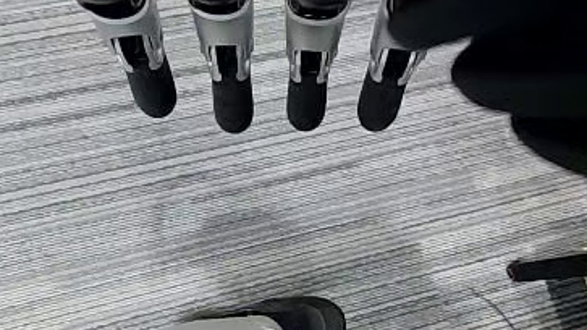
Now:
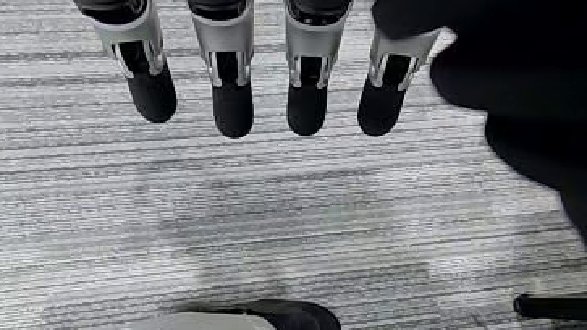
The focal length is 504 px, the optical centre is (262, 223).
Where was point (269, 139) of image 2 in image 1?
[252, 147]
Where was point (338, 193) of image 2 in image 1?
[325, 189]
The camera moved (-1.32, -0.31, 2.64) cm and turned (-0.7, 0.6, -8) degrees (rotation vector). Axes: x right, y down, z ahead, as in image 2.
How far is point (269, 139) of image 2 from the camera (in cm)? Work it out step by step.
In image 1: (252, 147)
Lens distortion: small
Corrected for the turn = (252, 147) rotated by (0.7, -0.6, 8) degrees = (258, 140)
Parallax in x = 258 - 269 = -11 px
Pixels from centre = 258 - 262 = -4 px
Depth = (focal length * move right - pixels from centre * move ahead) / parallax = (504 * (-1.32) - (-4) * 2.64) / (-11) = (-665.28 - (-10.56)) / (-11) = -654.72 / (-11) = 59.5 cm
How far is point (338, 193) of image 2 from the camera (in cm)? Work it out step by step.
In image 1: (325, 189)
Lens distortion: small
Corrected for the turn = (325, 189) rotated by (0.7, -0.6, 8) degrees = (324, 192)
Parallax in x = 324 - 338 = -14 px
Pixels from centre = 324 - 262 = 62 px
Depth = (focal length * move right - pixels from centre * move ahead) / parallax = (504 * (-1.32) - 62 * 2.64) / (-14) = (-665.28 - 163.68) / (-14) = -828.96 / (-14) = 59.2 cm
